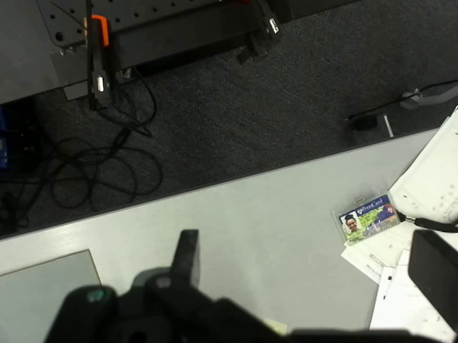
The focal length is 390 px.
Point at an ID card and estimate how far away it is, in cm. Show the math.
Pixel: (369, 218)
Edges: (343, 231), (393, 207)
Size in the image = sqrt((393 - 343)^2 + (231 - 207)^2) = 55 px
True size: about 8.8 cm
Depth = focal length * true size / size in the image = 390 * 8.8 / 55 = 62.4 cm
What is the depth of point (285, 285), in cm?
64.7
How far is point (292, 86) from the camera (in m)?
1.263
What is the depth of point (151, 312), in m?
0.110
